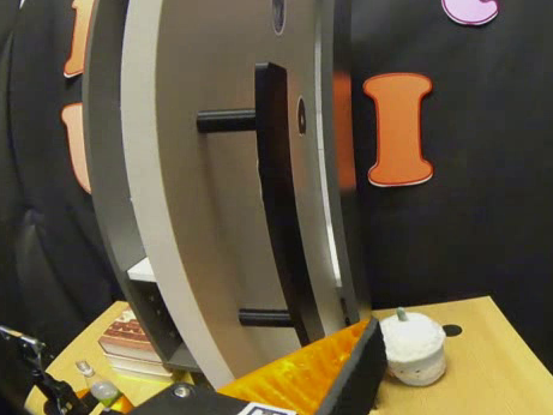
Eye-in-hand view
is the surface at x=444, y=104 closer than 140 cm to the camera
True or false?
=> True.
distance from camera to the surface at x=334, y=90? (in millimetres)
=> About 410 mm.
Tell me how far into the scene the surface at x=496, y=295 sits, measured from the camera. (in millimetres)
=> About 896 mm.
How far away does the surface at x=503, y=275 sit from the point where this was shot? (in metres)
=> About 0.873 m.
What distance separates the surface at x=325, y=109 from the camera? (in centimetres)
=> About 41.6 cm.
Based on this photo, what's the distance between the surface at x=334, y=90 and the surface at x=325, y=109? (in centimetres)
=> About 2.6 cm.
